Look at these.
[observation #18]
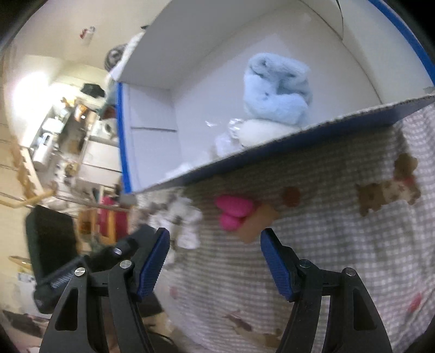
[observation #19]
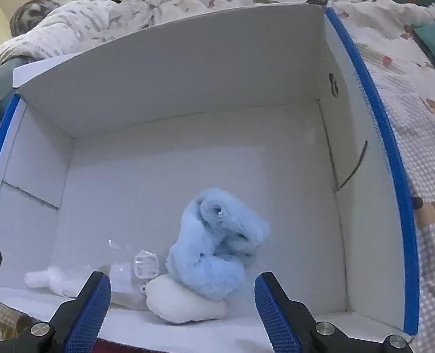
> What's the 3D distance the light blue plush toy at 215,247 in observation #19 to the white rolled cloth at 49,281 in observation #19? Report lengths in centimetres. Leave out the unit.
18.9
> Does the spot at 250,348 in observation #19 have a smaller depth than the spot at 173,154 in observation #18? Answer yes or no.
Yes
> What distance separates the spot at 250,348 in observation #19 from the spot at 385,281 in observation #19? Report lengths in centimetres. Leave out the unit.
8.3
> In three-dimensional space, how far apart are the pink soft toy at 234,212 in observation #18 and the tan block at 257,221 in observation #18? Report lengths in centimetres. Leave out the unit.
2.7
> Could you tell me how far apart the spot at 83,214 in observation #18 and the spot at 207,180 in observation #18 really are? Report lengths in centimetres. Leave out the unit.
220.7
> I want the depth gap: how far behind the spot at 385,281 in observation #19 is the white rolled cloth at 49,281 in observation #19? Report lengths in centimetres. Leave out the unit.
10.6
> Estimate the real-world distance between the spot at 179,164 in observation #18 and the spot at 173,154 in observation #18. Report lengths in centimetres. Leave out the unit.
2.2
